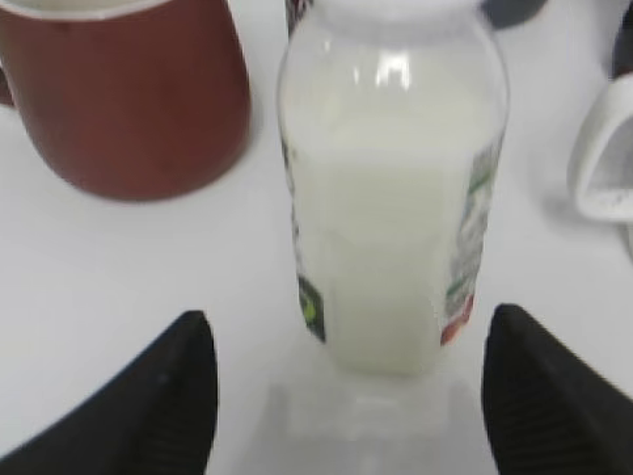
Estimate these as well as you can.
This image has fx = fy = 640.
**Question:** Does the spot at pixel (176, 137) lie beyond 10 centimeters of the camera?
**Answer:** Yes.

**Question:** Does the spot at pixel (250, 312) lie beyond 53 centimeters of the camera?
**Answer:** No.

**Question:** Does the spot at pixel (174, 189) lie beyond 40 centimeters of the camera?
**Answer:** No.

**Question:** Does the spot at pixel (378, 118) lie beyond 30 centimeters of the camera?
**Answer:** No.

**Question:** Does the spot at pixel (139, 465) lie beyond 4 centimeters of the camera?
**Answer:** Yes.

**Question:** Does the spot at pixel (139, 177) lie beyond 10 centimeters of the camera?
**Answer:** Yes.

